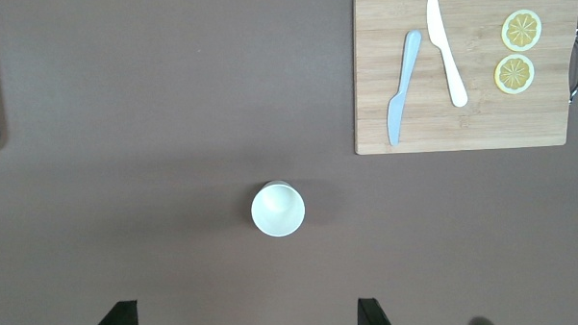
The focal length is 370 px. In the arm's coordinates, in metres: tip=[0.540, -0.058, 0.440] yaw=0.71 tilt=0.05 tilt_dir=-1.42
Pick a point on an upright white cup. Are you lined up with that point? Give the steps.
Upright white cup: at (278, 210)
Where the gripper would land: (270, 162)
Gap right in the picture ≈ 0.011 m
Gap up in the picture ≈ -0.073 m
Picture right, in the arm's axes = (cos(yaw), sin(yaw)) = (cos(0.71), sin(0.71)) = (0.758, 0.652)
Picture up, in the arm's axes = (-sin(yaw), cos(yaw)) = (-0.652, 0.758)
Move = gap right * picture right + gap up * picture up = 0.011 * (0.758, 0.652) + (-0.073) * (-0.652, 0.758) = (0.056, -0.048) m
Target = tip + move = (0.540, -0.058) + (0.056, -0.048) = (0.596, -0.106) m
Length of the move = sqrt(0.056^2 + (-0.048)^2) = 0.074 m
Lined up (within 0.02 m)? 0.074 >= 0.02, so no
